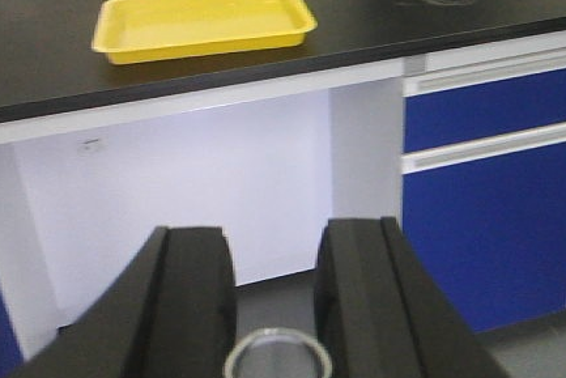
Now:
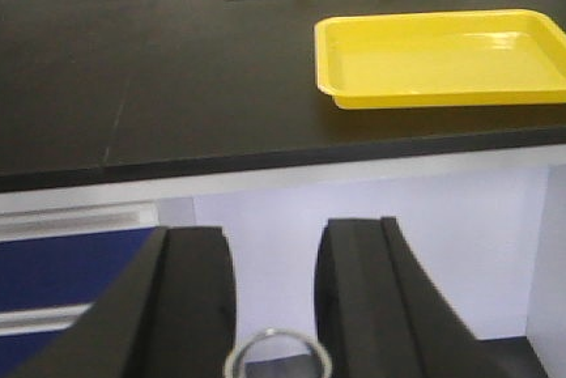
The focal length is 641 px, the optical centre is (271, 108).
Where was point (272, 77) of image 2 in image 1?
[63, 47]
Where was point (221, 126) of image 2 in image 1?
[10, 85]
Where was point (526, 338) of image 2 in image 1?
hidden
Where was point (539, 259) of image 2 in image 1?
[334, 196]
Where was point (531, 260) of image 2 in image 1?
[328, 198]
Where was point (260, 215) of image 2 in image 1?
[84, 181]
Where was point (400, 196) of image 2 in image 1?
[209, 153]
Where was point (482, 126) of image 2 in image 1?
[225, 66]
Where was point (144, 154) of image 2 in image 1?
out of view
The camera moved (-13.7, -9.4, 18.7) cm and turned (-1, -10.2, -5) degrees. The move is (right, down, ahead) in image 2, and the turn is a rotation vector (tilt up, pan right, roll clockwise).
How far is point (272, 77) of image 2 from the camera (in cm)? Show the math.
Match in image 1: (63, 47)
Lens distortion: small
Corrected for the turn = (63, 47) rotated by (1, 10.2, 5) degrees = (189, 26)
Shift in x = 189 - 272 = -83 px
Pixels from centre = 189 - 271 = -82 px
Depth = (focal length · move right - pixels from centre · move ahead) / shift = (641 · (-13.7) - (-82) · 18.7) / (-83) = (-8781.7 - (-1533.4)) / (-83) = -7248.3 / (-83) = 87.3 cm
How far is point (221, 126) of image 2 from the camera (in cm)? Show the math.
Match in image 1: (10, 85)
Lens distortion: small
Corrected for the turn = (10, 85) rotated by (1, 10.2, 5) degrees = (138, 59)
Shift in x = 138 - 221 = -83 px
Pixels from centre = 138 - 271 = -133 px
Depth = (focal length · move right - pixels from centre · move ahead) / shift = (641 · (-13.7) - (-133) · 18.7) / (-83) = (-8781.7 - (-2487.1)) / (-83) = -6294.6 / (-83) = 75.8 cm
